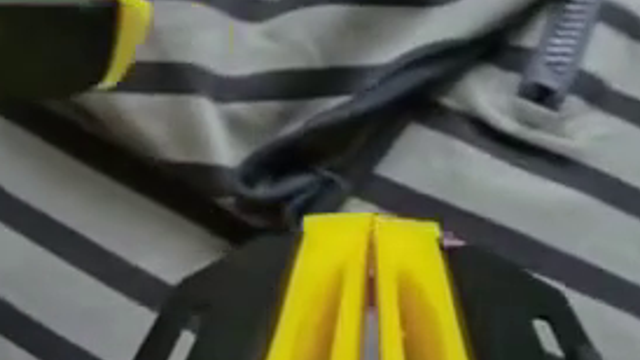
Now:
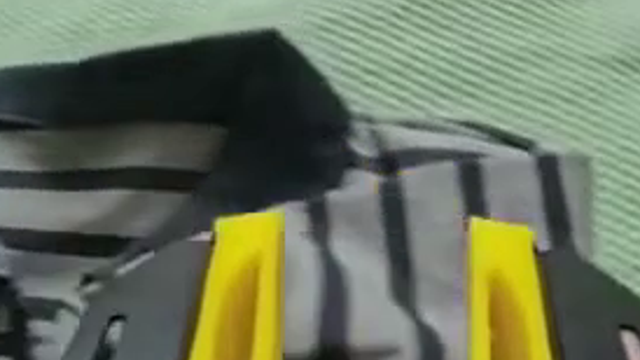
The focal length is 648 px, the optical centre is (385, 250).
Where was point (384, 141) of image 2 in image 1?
out of view
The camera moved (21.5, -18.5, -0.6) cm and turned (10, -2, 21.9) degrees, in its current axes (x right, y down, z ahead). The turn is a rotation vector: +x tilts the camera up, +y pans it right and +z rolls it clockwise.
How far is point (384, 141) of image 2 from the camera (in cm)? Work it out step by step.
Same point in image 1: out of view, so can't triangulate
Depth by eye ≈ 29.5 cm
